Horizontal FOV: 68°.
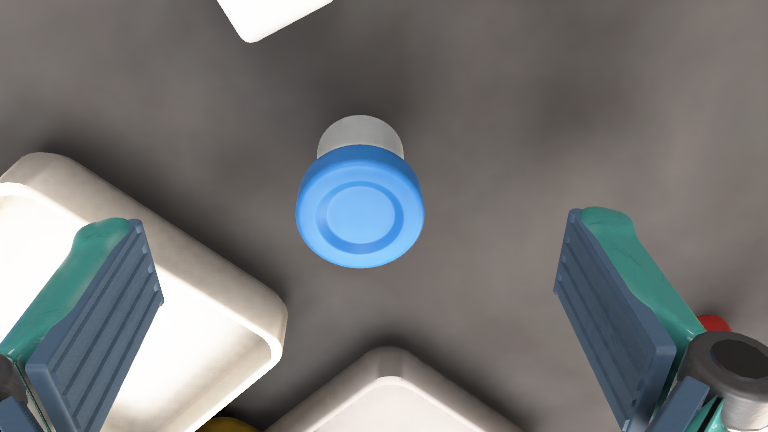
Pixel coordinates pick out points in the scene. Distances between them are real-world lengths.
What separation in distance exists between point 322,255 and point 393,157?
0.030 meters

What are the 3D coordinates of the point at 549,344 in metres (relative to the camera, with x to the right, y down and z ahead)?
(0.060, 0.047, 0.207)

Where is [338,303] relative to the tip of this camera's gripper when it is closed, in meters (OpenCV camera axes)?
(-0.009, 0.021, 0.056)

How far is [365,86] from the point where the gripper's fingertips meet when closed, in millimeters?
46

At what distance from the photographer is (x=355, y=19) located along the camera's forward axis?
14.1cm

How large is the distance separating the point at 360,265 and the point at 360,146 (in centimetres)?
3.0

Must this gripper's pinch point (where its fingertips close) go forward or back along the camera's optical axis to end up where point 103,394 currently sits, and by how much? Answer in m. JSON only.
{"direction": "back", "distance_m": 0.026}

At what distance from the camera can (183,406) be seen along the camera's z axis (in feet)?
0.668

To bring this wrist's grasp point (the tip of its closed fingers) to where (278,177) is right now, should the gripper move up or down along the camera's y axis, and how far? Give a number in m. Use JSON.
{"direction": "up", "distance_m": 0.020}

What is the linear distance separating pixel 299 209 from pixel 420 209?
0.092 ft

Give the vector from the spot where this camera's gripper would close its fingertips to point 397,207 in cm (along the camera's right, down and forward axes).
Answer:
(0.9, -1.1, -0.4)

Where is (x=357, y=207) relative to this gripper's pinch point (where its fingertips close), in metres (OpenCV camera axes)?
(0.000, -0.011, -0.003)

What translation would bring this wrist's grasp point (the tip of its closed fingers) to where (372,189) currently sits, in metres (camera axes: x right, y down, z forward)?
(0.003, -0.015, -0.006)

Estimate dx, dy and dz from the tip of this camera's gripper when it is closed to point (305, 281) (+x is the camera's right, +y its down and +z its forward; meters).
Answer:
(-0.020, 0.013, 0.051)

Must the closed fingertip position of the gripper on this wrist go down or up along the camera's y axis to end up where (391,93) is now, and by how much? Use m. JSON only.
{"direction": "up", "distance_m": 0.042}

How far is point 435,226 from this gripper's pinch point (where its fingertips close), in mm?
46

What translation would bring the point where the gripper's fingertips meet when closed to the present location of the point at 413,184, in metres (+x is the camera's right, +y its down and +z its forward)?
(0.013, -0.016, -0.007)

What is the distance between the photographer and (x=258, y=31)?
0.132 metres

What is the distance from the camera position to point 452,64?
148mm

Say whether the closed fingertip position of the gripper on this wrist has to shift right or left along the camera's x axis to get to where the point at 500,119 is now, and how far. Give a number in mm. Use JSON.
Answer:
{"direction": "right", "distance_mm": 38}
